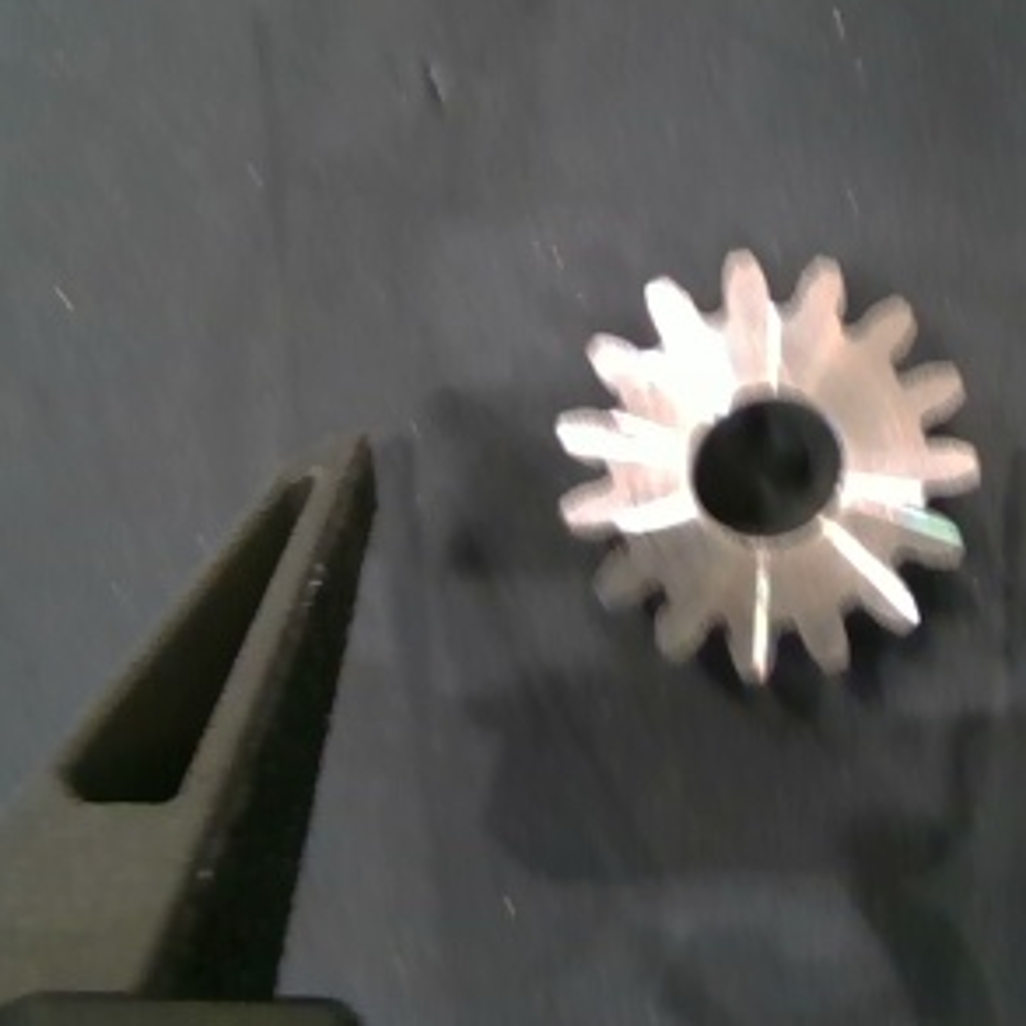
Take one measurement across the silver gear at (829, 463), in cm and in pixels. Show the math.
True span ≈ 4.0 cm
Edge pixels: (605, 473), (976, 457)
Span in pixels = √((976 - 605)² + (473 - 457)²) = 371 px
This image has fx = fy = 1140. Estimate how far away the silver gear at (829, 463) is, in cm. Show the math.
Depth = focal length × true span / span in pixels = 1140 × 4.0 / 371 = 12.3 cm
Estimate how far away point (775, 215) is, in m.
0.136
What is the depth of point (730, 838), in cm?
14.3
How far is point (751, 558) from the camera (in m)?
0.118
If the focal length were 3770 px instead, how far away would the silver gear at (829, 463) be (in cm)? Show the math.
Depth = focal length × true span / span in pixels = 3770 × 4.0 / 371 = 40.6 cm
